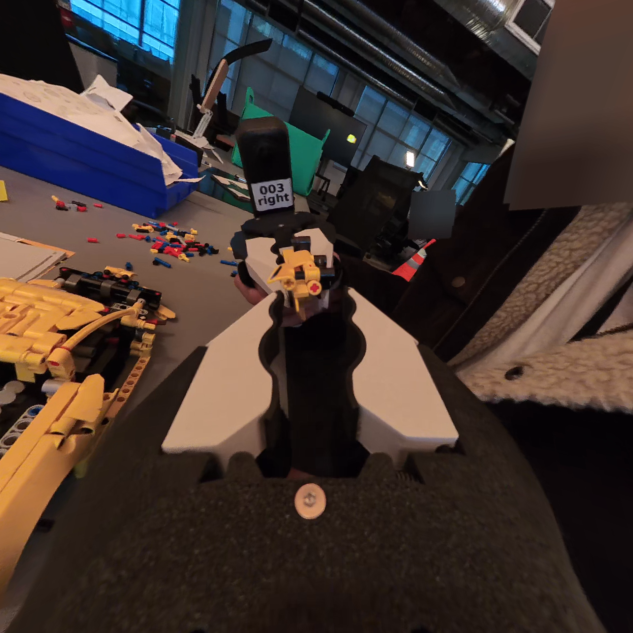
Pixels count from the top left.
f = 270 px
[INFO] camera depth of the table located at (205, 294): 0.355 m
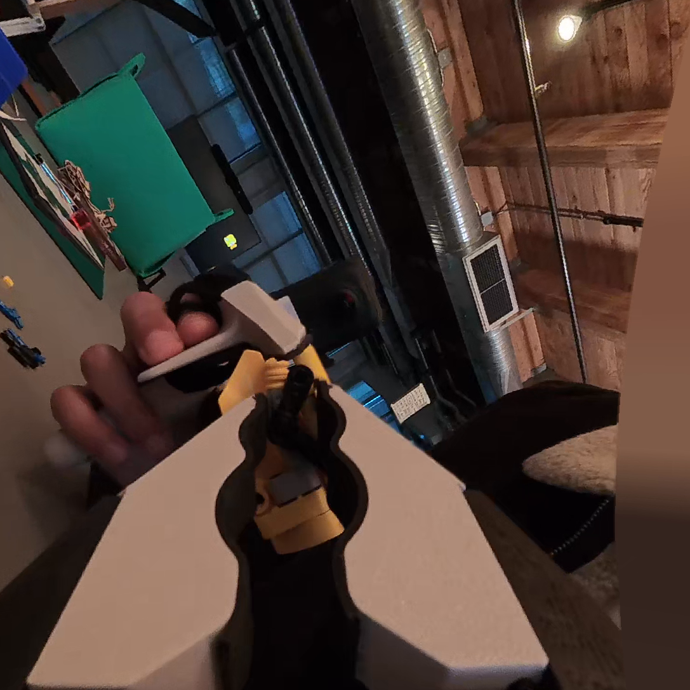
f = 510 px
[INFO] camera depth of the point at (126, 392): 0.220 m
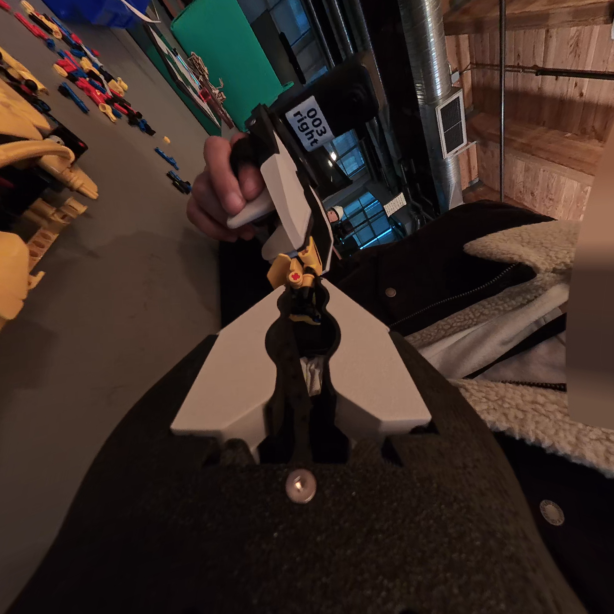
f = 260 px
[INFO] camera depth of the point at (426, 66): 2.937 m
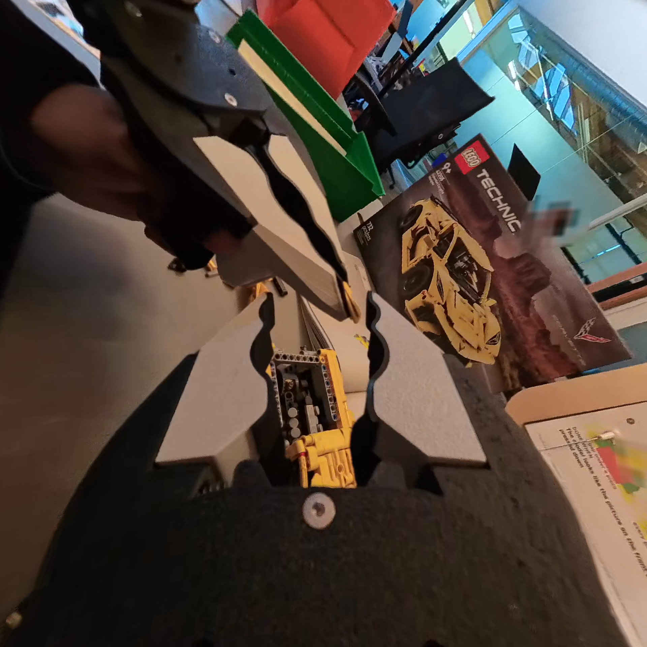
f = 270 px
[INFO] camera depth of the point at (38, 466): 0.147 m
